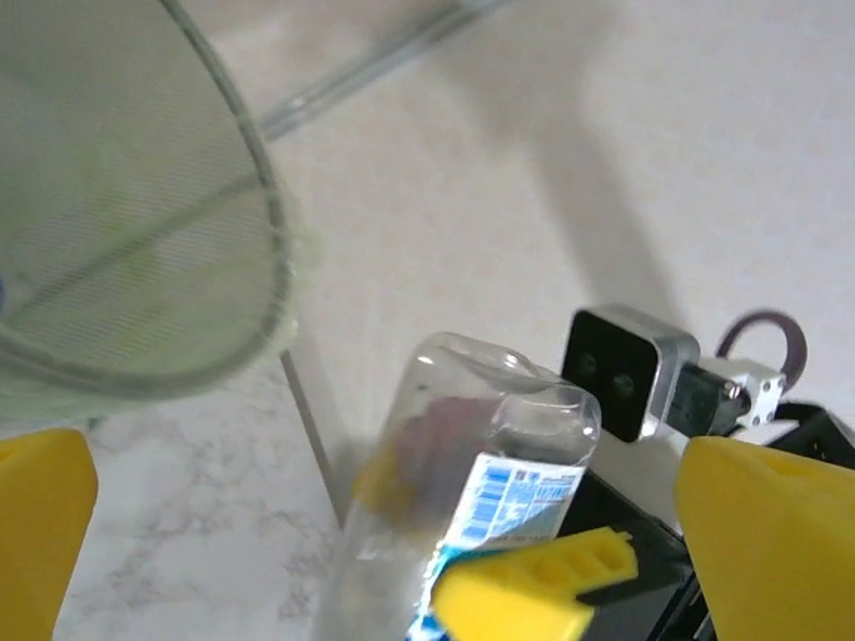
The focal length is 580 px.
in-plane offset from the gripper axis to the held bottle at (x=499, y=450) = Right 3 cm, down 5 cm.
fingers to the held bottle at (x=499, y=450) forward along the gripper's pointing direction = 5 cm.
